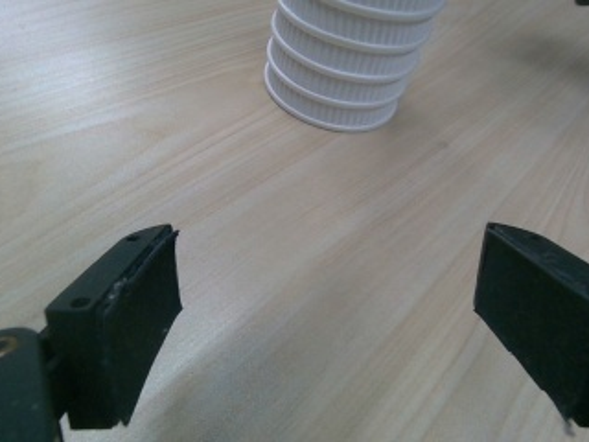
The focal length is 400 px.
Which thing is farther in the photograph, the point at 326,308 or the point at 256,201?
the point at 256,201

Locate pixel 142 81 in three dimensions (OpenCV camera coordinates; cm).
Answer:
(-7.9, -7.2, 20.5)

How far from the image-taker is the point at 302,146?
199 millimetres

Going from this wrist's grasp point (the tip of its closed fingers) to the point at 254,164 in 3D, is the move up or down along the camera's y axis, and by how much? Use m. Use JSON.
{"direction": "up", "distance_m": 0.034}

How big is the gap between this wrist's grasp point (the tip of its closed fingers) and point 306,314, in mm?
42

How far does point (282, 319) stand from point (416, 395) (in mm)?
52

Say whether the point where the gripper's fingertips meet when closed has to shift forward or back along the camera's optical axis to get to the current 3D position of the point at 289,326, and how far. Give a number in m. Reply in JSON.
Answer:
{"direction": "forward", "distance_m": 0.028}

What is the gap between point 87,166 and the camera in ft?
0.548

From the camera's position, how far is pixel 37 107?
0.593 feet

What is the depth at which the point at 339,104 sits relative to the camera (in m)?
0.196

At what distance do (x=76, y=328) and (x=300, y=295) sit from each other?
97 mm

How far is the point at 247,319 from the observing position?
14.0 cm

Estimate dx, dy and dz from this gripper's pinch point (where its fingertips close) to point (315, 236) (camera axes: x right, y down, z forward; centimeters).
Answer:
(0.1, -0.1, 5.4)

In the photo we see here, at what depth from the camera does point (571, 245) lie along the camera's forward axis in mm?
193

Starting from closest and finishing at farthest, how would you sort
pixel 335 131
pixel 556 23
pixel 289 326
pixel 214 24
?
pixel 289 326 < pixel 335 131 < pixel 214 24 < pixel 556 23

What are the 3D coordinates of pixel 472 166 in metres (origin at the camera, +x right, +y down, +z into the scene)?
(0.095, -0.029, 0.215)

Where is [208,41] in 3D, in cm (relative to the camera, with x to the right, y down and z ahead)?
(-5.2, -10.8, 23.9)

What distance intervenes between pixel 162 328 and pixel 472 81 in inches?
10.38

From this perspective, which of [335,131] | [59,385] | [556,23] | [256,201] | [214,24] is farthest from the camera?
[556,23]

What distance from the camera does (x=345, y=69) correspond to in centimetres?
18.4

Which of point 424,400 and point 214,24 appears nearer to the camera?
point 424,400

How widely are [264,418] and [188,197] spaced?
3.57 inches

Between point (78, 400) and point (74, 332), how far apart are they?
0.012 meters

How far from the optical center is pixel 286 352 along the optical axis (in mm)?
136

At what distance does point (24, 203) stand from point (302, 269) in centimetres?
11.0

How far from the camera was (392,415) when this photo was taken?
13.0 cm

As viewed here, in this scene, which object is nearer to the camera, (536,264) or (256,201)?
(536,264)
